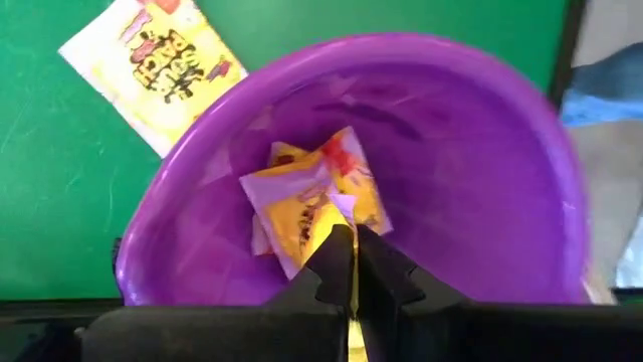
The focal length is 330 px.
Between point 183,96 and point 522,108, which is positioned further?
point 183,96

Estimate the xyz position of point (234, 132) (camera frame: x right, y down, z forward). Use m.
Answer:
(-0.026, -0.015, 0.093)

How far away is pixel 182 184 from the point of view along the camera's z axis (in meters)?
0.092

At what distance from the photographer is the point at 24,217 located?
202mm

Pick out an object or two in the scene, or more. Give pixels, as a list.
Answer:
- yellow candy packet (306, 205)

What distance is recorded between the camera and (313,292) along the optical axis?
6.2 centimetres

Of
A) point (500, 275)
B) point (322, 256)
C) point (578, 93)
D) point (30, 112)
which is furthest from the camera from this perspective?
point (578, 93)

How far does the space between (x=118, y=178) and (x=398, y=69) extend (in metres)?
0.190

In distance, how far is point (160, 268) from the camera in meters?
0.101

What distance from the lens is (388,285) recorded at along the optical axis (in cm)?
6.6

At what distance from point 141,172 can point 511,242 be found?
0.708ft

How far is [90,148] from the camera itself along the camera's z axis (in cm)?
20.1

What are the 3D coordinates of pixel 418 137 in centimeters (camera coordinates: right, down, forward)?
(5.0, -2.4, 17.0)

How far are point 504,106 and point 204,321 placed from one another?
116mm

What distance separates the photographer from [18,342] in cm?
18.5

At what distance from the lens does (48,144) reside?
19.6 cm

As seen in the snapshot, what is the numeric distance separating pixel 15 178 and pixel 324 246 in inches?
8.59

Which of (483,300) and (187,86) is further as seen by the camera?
(187,86)
